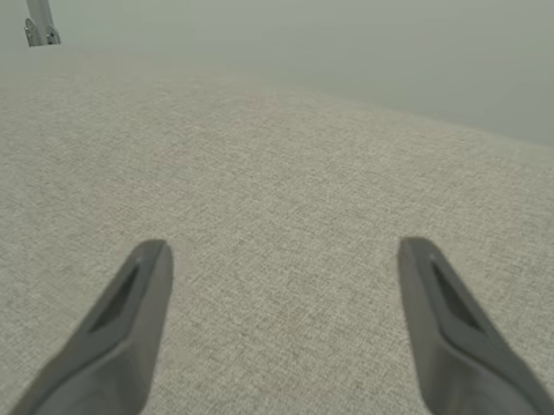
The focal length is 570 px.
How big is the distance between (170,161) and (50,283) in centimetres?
11.3

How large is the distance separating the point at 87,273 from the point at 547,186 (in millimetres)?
240

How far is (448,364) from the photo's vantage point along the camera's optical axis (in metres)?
0.08

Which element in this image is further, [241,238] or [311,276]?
[241,238]

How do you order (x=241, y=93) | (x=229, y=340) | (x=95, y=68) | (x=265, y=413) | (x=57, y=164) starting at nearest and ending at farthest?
(x=265, y=413) → (x=229, y=340) → (x=57, y=164) → (x=241, y=93) → (x=95, y=68)

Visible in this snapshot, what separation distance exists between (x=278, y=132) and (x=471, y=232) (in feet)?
0.49

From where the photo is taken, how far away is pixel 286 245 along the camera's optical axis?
0.26 meters

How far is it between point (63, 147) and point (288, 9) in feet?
1.68

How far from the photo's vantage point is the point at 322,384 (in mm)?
197

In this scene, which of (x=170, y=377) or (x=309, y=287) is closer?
(x=170, y=377)

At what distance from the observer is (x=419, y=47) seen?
694 millimetres

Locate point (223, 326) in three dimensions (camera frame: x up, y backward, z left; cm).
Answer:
(-4.7, -22.1, 2.1)

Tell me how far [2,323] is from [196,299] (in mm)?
80

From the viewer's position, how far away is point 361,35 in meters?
0.73

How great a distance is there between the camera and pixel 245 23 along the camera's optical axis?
0.84 meters

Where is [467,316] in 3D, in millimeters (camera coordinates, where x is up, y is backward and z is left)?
(-17, -88, -29)

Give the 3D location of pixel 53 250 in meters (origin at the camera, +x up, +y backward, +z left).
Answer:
(-0.020, -0.267, 0.106)

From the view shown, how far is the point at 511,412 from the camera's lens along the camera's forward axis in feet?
0.23

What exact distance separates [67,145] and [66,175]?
0.04 m

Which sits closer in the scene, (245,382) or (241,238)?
(245,382)

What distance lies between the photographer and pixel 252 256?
0.26 meters

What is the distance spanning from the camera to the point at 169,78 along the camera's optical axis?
18.79 inches

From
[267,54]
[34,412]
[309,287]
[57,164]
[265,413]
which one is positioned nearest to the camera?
[34,412]
